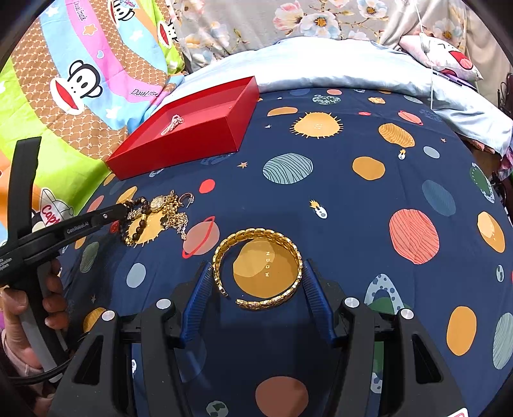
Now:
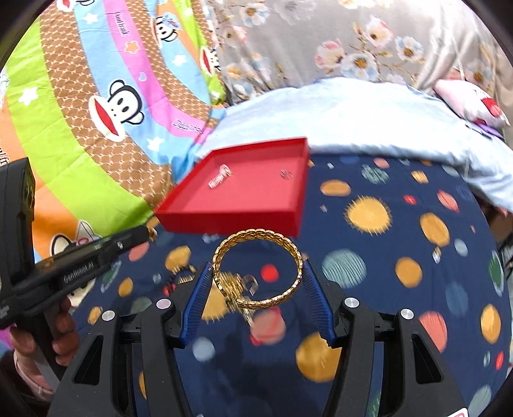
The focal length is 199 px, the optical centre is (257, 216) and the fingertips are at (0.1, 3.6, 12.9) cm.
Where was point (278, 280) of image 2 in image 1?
[214, 188]
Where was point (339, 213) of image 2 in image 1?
[284, 127]
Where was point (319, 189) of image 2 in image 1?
[265, 114]
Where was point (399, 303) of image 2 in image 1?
[361, 197]
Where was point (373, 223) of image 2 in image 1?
[320, 130]
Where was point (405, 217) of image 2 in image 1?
[359, 124]
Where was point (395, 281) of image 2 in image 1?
[352, 175]
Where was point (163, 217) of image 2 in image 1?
[113, 163]
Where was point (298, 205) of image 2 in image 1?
[236, 118]
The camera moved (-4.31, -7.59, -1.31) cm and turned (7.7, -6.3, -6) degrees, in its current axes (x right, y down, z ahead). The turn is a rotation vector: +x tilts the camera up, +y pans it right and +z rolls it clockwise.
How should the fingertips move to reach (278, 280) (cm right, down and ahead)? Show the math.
Same point in image 1: (214, 188)
Lens distortion: small
Without the rotation = (214, 188) rotated by (-7.7, 6.3, 6) degrees = (238, 212)
Disparity in y = 212 - 280 = -68 px
Pixels from centre = 212 - 216 = -4 px
Depth = (focal length * move down - pixels from centre * move ahead) / disparity = (199 * (-7.59) - (-4) * (-1.31)) / (-68) = (-1510.41 - 5.24) / (-68) = -1515.65 / (-68) = 22.3 cm
Right of the camera: about 2.4 cm
Down from the camera: about 7.5 cm
Offset = (right, down, depth) - fingertips = (2.4, 7.5, 22.3) - (0.1, 3.6, 12.9) = (2.3, 3.9, 9.4) cm
Between the fingers? no
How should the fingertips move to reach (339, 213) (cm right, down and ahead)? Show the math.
Same point in image 1: (284, 127)
Lens distortion: too large to triangulate
Depth by eye: about 26.9 cm
Right of the camera: about 11.7 cm
Down from the camera: about -0.4 cm
Offset = (right, down, depth) - fingertips = (11.7, -0.4, 26.9) - (0.1, 3.6, 12.9) = (11.6, -4.0, 14.0) cm
Between the fingers? no
